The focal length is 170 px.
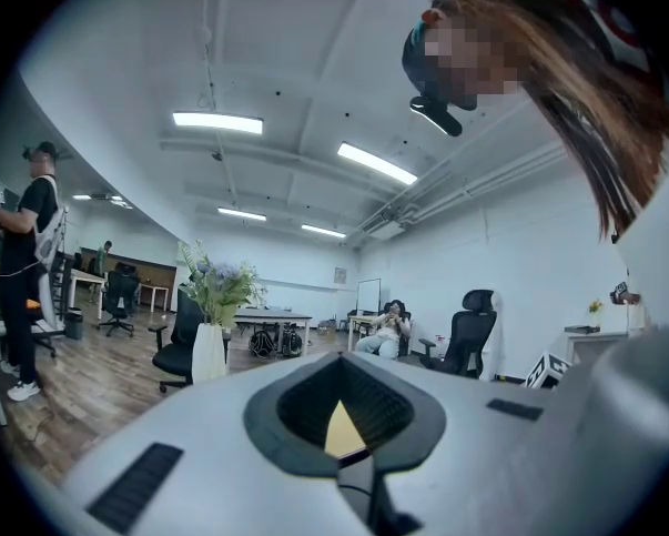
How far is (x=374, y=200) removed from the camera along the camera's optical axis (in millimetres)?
3734

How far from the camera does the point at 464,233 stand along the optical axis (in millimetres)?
2471

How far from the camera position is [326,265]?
17.965 ft

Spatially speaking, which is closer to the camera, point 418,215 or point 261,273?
point 418,215

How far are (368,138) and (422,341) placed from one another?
2961 millimetres

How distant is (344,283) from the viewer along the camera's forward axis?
5.659 metres

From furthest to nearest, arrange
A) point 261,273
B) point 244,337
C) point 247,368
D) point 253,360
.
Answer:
1. point 261,273
2. point 244,337
3. point 253,360
4. point 247,368

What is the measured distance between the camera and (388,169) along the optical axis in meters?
1.955

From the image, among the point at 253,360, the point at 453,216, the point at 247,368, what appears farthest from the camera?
the point at 453,216

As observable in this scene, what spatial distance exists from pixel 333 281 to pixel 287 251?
176.0cm

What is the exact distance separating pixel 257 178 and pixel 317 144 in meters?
1.539

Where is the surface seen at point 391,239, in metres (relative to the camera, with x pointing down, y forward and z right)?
(-0.802, 4.433, 1.555)

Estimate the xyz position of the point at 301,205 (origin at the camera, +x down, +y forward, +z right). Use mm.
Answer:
(-1611, 4155, -863)

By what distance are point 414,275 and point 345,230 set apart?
7.424 ft

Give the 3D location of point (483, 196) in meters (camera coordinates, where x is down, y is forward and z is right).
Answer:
(-1.234, 2.157, 2.523)

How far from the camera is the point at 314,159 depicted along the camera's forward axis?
2.805 meters

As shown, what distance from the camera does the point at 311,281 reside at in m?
5.244

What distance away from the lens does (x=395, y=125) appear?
199.3 cm

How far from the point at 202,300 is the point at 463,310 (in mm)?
3138

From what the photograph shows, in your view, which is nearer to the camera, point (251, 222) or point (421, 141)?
point (421, 141)

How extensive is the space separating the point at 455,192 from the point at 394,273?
2403mm

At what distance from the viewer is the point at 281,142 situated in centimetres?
244.9
